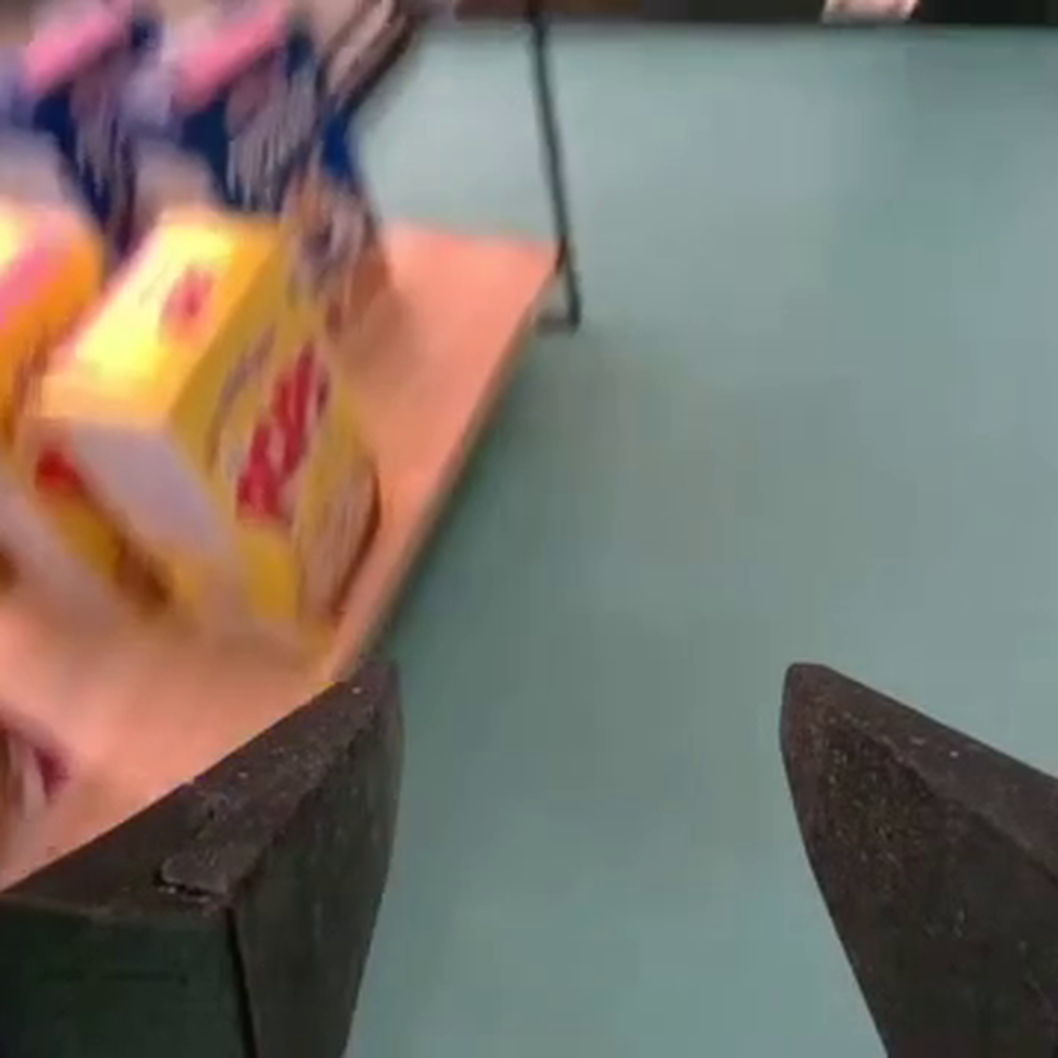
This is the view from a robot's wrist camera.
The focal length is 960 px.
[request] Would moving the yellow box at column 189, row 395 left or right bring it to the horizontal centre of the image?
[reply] Right.
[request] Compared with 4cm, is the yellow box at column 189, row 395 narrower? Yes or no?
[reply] No.
